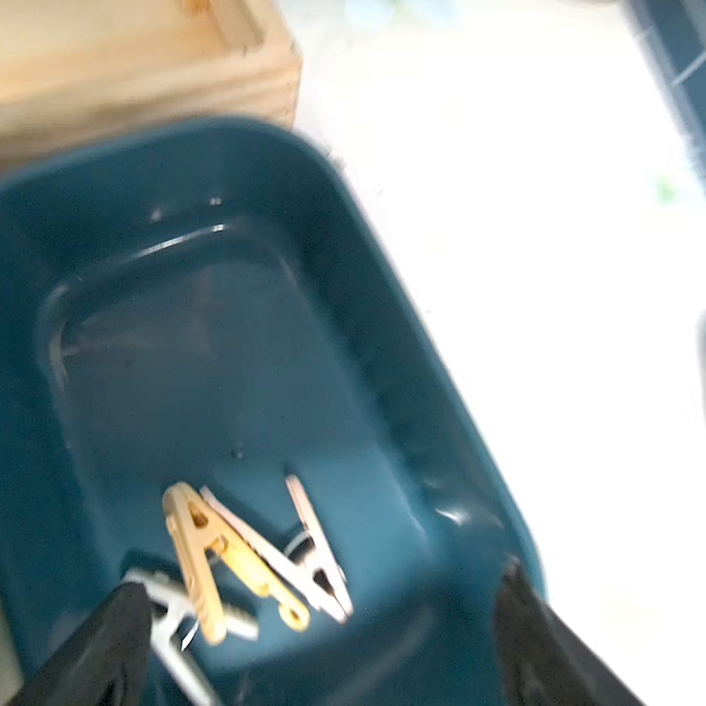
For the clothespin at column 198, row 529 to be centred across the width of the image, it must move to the right.
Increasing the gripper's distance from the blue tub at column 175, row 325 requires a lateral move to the right.
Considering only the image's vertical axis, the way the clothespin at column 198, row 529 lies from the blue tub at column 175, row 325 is down.
